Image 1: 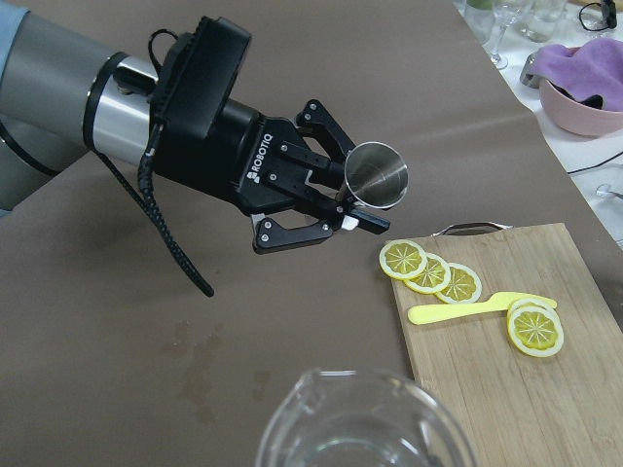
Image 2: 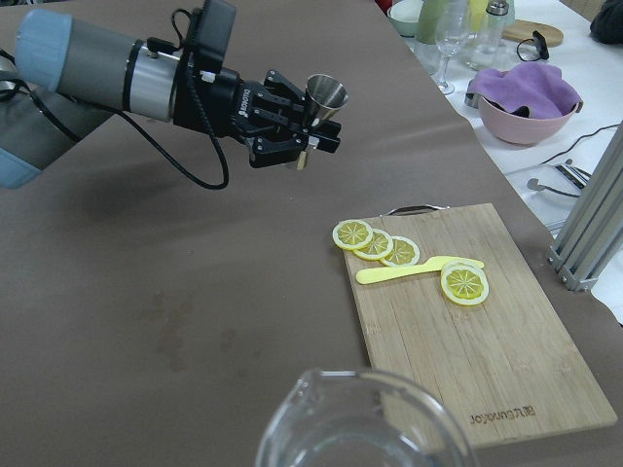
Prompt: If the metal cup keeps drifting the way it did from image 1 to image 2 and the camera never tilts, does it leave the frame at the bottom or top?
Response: Top.

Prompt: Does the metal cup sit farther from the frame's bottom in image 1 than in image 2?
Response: No.

